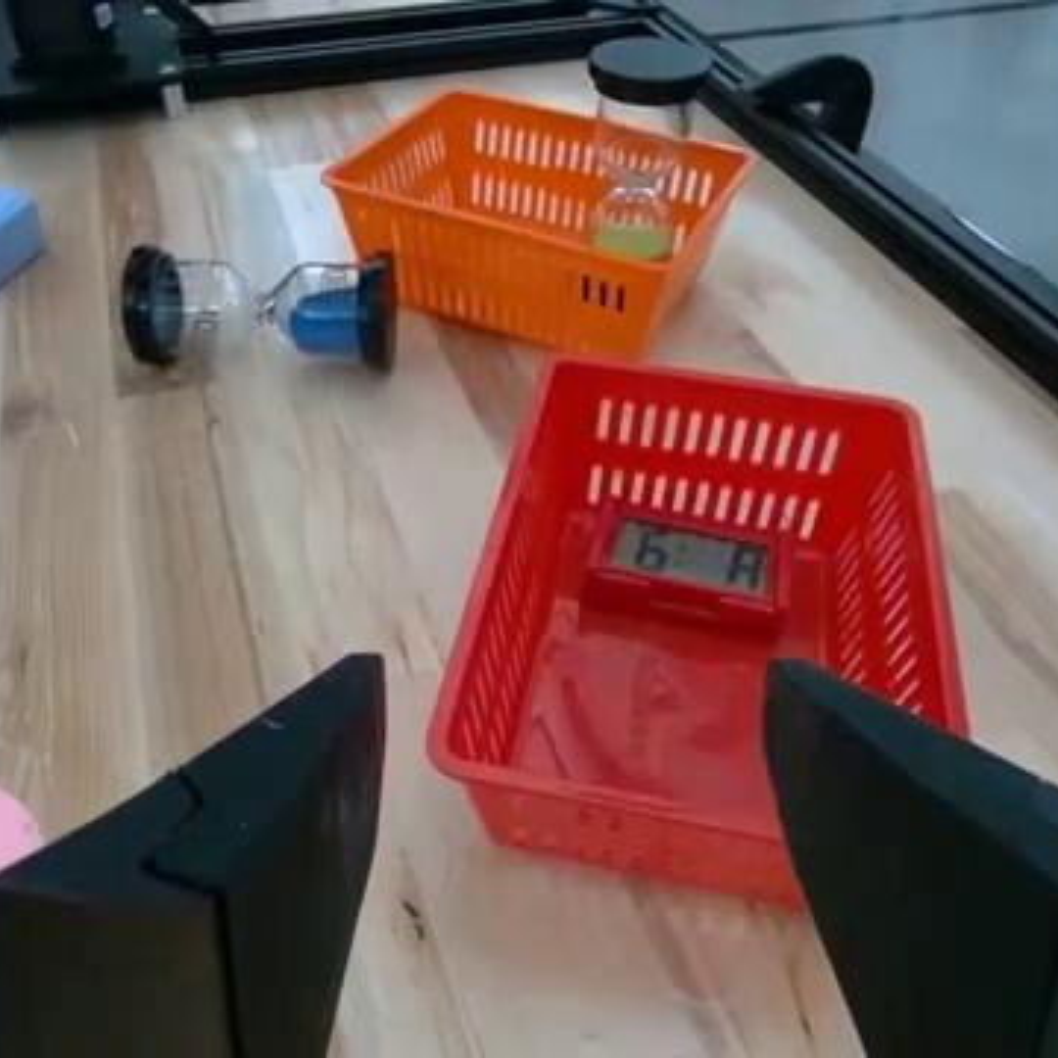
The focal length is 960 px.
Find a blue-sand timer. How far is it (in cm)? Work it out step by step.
Location: (195, 312)
Opposite edges: (121, 306), (391, 313)
Apparent span = √((391 - 121)² + (313 - 306)²) = 270 px
True span ≈ 10.4 cm
Distance = focal length · true span / apparent span = 960 · 10.4 / 270 = 37.0 cm
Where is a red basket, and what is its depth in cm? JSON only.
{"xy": [592, 736], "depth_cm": 26.7}
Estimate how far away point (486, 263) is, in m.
0.38
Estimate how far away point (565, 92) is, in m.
0.60
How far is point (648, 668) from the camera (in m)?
0.28
